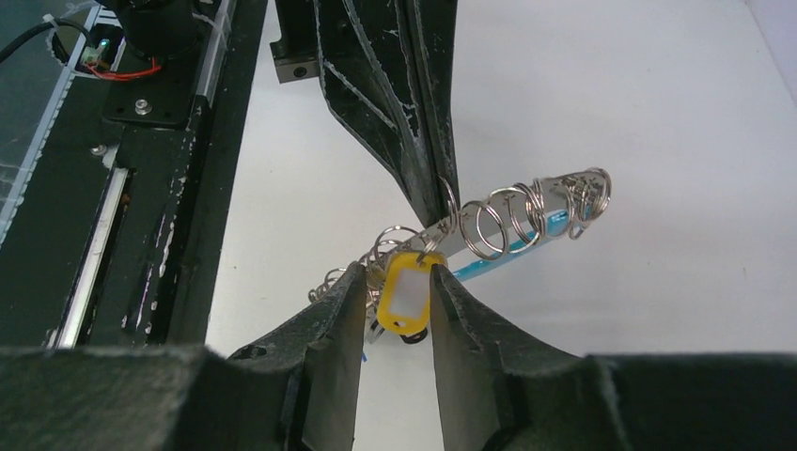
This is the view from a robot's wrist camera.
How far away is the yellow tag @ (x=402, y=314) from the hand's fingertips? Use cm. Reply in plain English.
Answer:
The yellow tag @ (x=402, y=314) lies roughly 2.4 cm from the fingertips.
